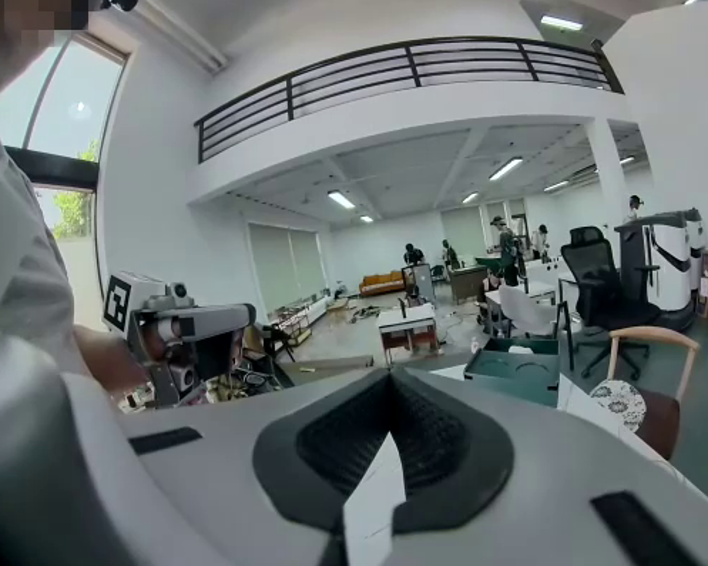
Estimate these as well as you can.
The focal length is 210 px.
Calculate the distance from the surface at (265, 260) to the box @ (512, 372). I need it in m. Round it. Tell me briefly.
=> Just about 4.4 meters.
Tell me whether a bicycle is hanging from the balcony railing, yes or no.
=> No, there isn't one.
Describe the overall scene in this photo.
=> The view shows a spacious white room with a curved upper balcony and a cluttered work area below. Several people are standing around in the background among tables, chairs and equipment. A gripper-like device with a black textured part fills the foreground, and another device is on the left.
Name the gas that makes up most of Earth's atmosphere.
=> Nitrogen makes up most of Earth's atmosphere.
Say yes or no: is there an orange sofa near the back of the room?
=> Yes, an orange sofa stands near the back wall.
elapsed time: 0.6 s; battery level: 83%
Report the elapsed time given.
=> 0.6 s
